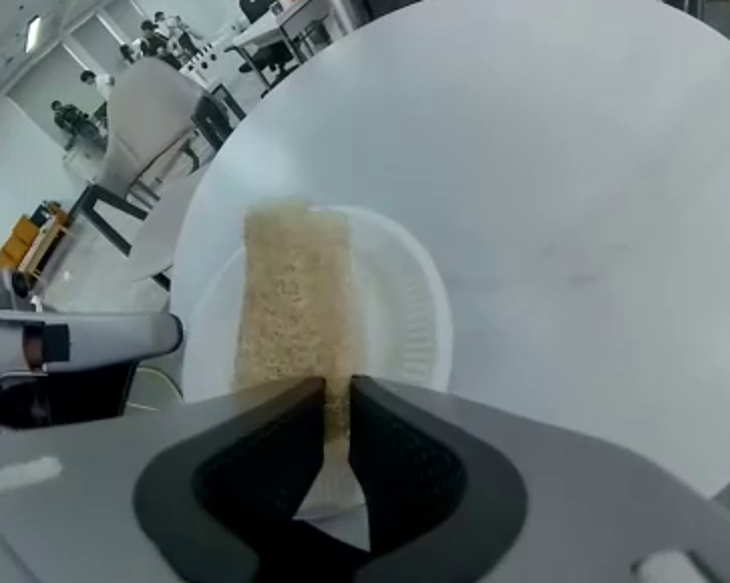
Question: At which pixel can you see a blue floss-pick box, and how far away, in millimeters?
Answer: No blue floss-pick box in view

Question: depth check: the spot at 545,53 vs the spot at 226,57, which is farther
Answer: spot at 226,57

